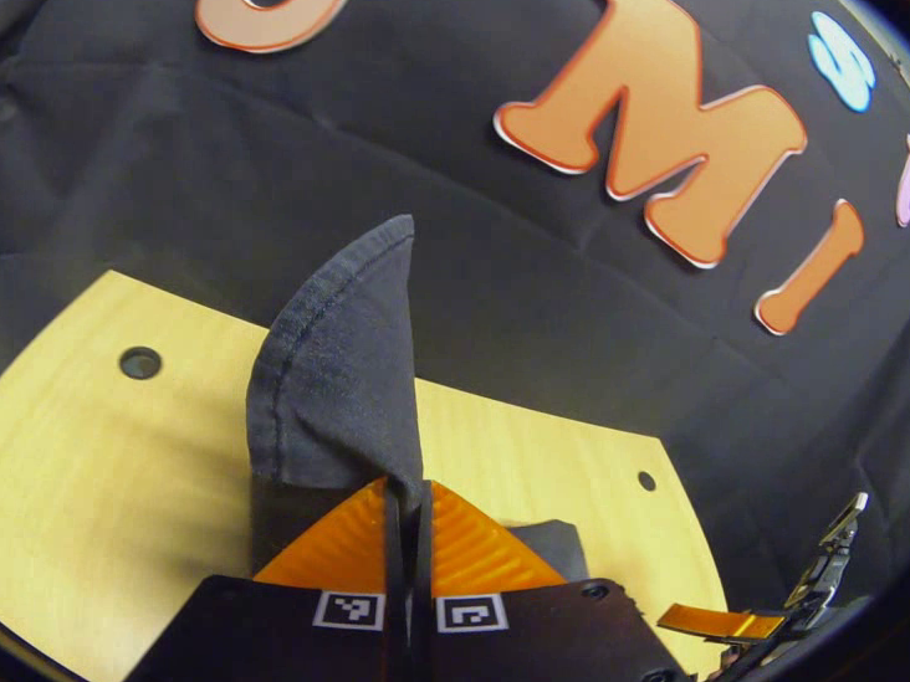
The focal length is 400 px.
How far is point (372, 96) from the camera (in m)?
0.366
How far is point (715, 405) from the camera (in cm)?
61.4
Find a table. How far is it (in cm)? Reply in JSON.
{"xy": [112, 482], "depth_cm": 25.8}
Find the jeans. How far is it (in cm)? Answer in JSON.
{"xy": [343, 384], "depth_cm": 12.9}
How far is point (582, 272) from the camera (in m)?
0.468
